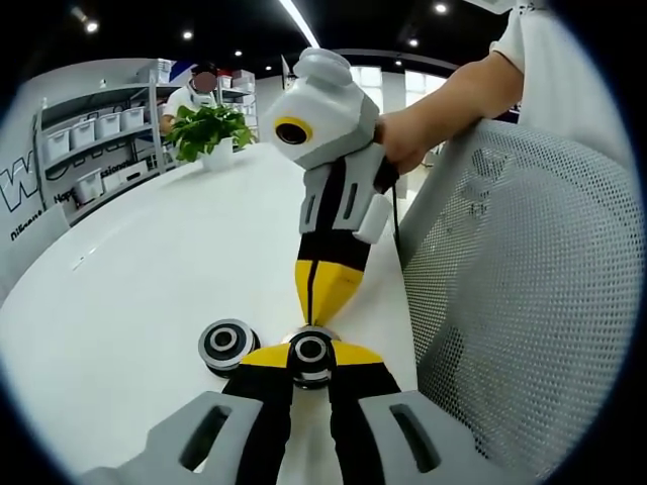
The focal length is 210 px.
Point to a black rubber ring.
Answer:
(207, 343)

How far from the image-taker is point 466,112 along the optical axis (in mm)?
157

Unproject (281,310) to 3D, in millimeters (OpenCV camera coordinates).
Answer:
(-32, 53, 175)

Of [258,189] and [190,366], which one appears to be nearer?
[190,366]

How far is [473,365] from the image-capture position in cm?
11.0

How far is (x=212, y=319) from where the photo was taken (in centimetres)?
16.4

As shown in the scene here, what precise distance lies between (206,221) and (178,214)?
11.5 centimetres

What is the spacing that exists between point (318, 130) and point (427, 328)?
19.0cm

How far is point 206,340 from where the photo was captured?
126 mm

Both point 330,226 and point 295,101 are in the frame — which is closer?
point 295,101

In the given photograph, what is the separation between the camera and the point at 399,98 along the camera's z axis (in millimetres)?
4195

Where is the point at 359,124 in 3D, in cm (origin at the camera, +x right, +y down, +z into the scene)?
(2.6, -7.9, 11.9)

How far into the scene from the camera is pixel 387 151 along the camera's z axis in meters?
0.160

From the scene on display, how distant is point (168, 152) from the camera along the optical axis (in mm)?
1978

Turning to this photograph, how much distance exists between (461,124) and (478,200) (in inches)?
3.56

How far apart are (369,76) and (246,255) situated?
589.4cm

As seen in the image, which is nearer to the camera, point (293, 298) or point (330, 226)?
point (330, 226)

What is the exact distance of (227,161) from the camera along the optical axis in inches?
30.24
